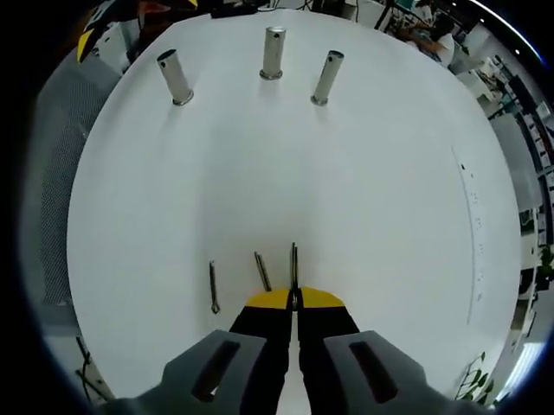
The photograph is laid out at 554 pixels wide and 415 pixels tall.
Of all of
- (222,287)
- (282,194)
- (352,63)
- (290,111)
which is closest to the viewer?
(222,287)

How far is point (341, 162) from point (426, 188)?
0.111 metres

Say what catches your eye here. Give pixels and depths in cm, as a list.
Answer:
- cotter pin (293, 264): 12.8 cm

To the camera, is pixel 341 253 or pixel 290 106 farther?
pixel 290 106

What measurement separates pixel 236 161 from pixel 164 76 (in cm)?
11.9

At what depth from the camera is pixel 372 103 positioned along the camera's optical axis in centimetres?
18.3

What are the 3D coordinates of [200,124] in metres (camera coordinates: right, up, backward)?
(-0.083, 0.080, -0.146)

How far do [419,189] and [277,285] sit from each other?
0.172 metres

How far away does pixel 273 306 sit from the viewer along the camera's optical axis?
85 millimetres

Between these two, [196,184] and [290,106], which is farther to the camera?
[290,106]

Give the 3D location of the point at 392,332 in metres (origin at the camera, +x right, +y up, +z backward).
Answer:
(0.099, -0.117, -0.123)

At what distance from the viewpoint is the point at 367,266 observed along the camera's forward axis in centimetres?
13.5

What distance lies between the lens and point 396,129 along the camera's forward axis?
178 mm

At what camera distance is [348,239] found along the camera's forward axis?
0.454ft

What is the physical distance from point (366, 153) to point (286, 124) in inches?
3.17

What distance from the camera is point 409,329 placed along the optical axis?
0.125 m

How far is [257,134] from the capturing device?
15.0 centimetres

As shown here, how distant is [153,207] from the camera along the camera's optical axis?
123 millimetres
